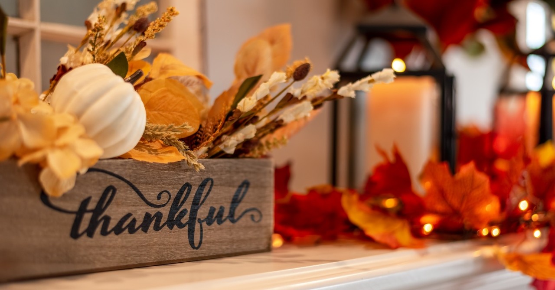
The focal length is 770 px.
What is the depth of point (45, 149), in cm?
56.9
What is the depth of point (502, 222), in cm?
83.8
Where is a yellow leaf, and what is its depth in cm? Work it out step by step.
Pixel: (379, 223)
Opposite edges: (341, 200), (420, 246)
Span in the image = sqrt((420 - 341)**2 + (246 - 200)**2) = 91 px
Physical span ~ 9.4 cm
Depth = focal length * physical span / span in the image = 770 * 9.4 / 91 = 79.5 cm
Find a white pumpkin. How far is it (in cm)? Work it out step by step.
Pixel: (102, 106)
Opposite edges: (66, 73), (138, 142)
Span in the image = sqrt((138 - 66)**2 + (142 - 73)**2) = 100 px
Physical span ~ 7.8 cm
Depth = focal length * physical span / span in the image = 770 * 7.8 / 100 = 60.1 cm
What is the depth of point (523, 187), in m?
0.847
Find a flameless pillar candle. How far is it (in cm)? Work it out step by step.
Pixel: (403, 122)
Opposite edges: (409, 76), (414, 187)
Span in the image = sqrt((414 - 409)**2 + (187 - 76)**2) = 111 px
Physical span ~ 14.8 cm
Depth = focal length * physical span / span in the image = 770 * 14.8 / 111 = 102.7 cm
